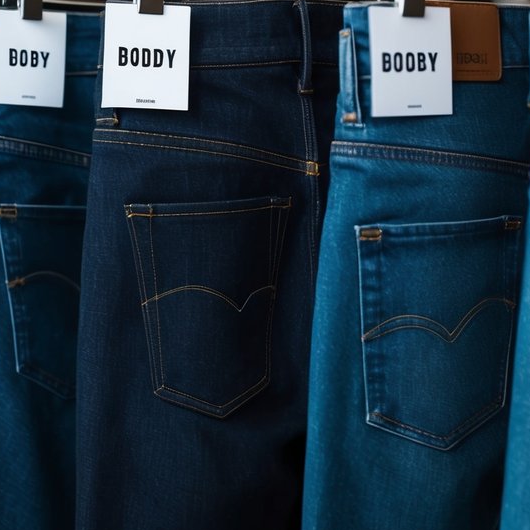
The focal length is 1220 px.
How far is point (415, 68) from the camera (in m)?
1.04
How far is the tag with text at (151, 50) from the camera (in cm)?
111.8
